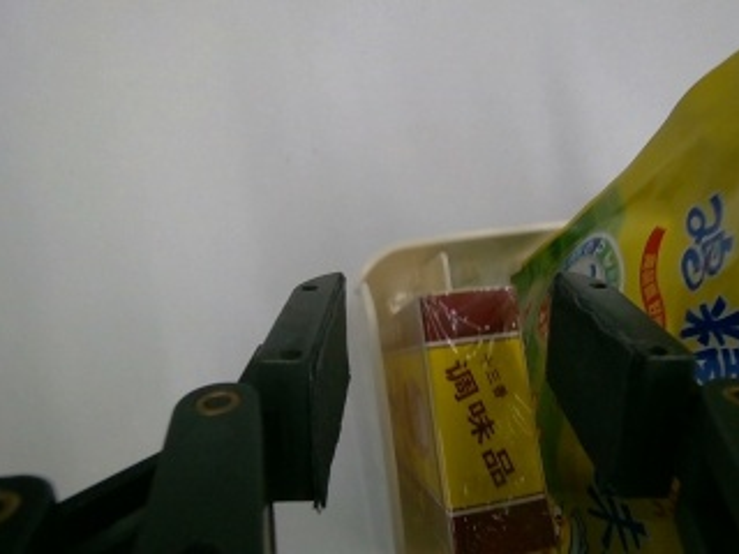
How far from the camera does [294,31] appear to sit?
254 mm

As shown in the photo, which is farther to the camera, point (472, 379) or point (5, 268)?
point (5, 268)

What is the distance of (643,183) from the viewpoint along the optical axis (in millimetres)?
138

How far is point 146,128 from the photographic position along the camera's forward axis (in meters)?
0.235

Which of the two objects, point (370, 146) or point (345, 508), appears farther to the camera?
point (370, 146)

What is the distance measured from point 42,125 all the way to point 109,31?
0.054 m

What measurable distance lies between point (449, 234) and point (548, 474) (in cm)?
13.8

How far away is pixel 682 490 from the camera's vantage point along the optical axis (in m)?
0.067

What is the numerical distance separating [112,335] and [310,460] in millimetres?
176

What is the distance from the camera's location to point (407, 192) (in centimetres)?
25.0

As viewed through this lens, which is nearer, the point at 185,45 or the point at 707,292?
the point at 707,292

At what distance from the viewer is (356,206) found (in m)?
0.245

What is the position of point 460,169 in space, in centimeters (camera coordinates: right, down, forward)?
(4.7, -5.6, 25.7)

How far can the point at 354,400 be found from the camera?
22.8 centimetres

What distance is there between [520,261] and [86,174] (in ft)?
0.645

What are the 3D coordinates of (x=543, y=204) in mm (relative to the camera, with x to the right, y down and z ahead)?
(93, -39, 261)

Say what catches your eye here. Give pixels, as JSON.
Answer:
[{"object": "yellow-and-red seasoning box", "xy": [476, 421]}]

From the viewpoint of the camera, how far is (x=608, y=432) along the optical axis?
7.5 cm
